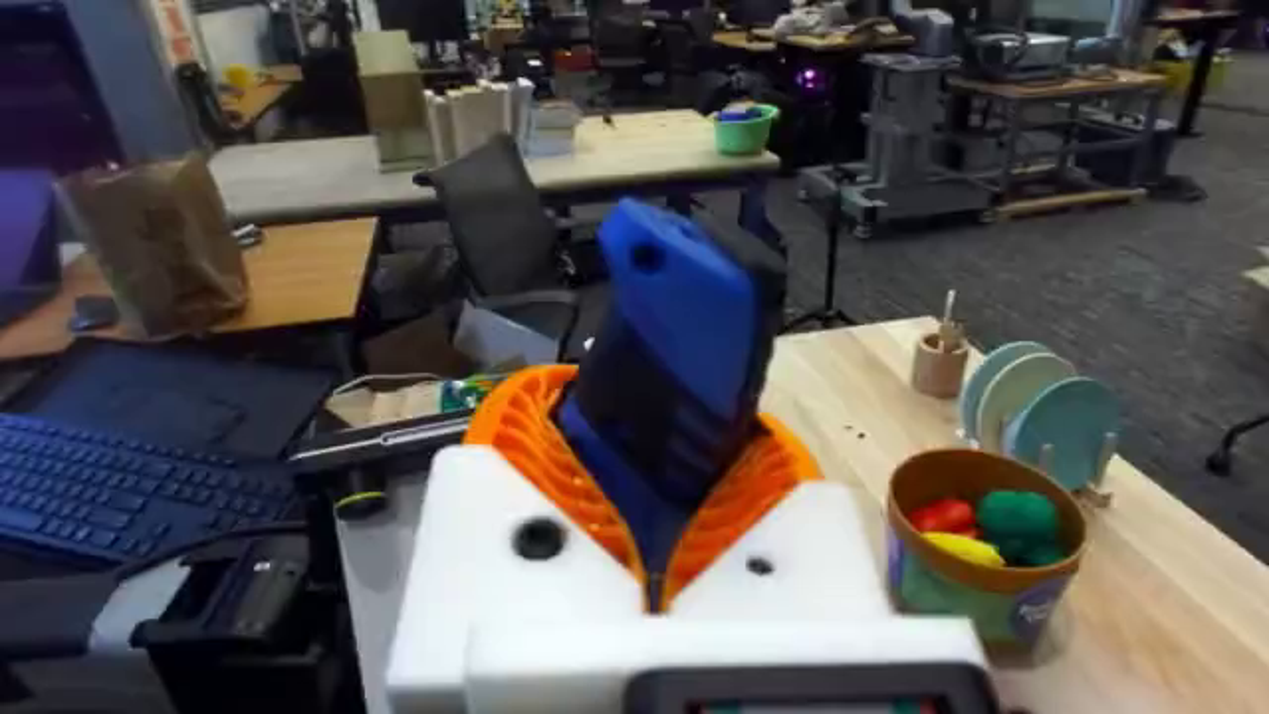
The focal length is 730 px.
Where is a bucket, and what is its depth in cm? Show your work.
Location: (738, 135)
Endpoints: (714, 133), (769, 127)
Apparent span = √((769 - 714)² + (133 - 127)²) = 55 px
Actual span ≈ 17.9 cm
Distance = focal length × actual span / apparent span = 730 × 17.9 / 55 = 237.6 cm
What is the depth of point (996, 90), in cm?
374.1
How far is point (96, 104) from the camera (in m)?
1.50
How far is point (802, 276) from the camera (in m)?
3.41
